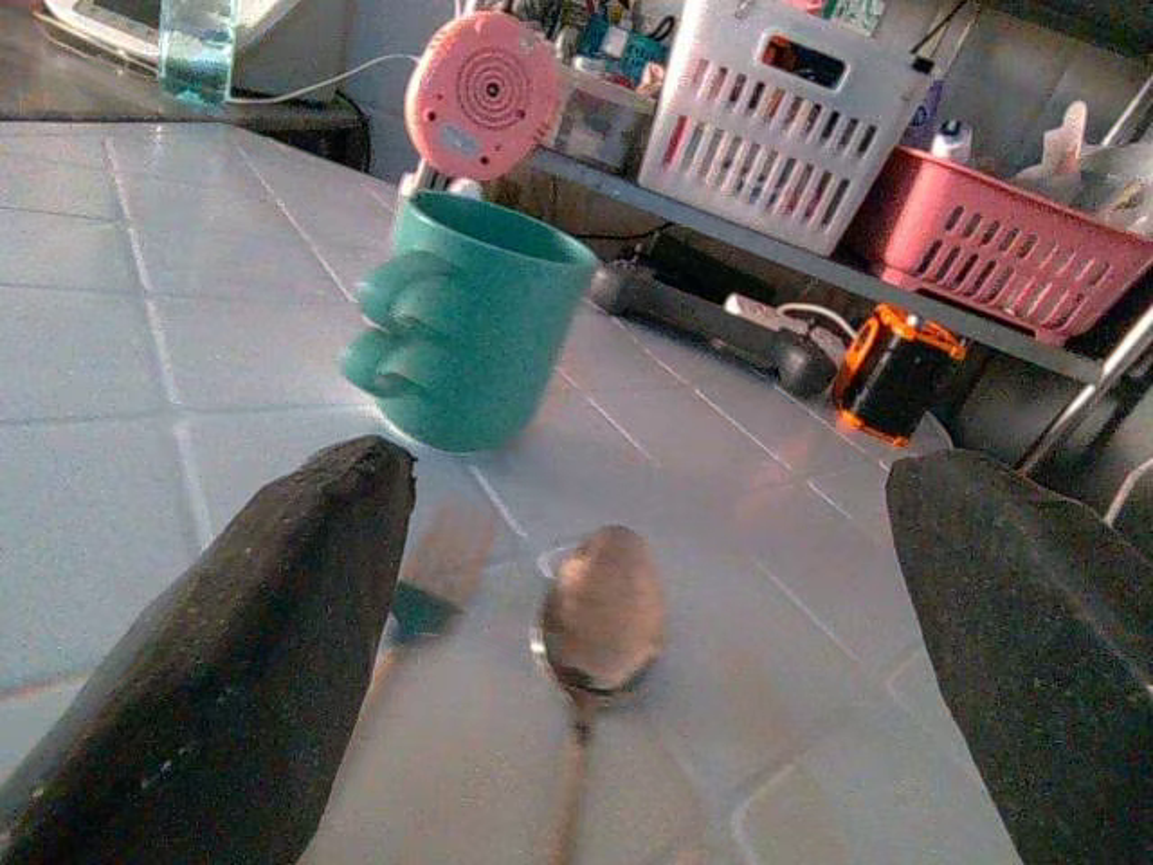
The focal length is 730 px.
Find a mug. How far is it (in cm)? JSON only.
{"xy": [474, 298], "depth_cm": 26.9}
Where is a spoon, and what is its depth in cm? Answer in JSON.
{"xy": [599, 638], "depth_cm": 22.2}
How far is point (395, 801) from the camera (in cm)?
16.8
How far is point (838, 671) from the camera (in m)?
0.275
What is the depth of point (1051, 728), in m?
0.068
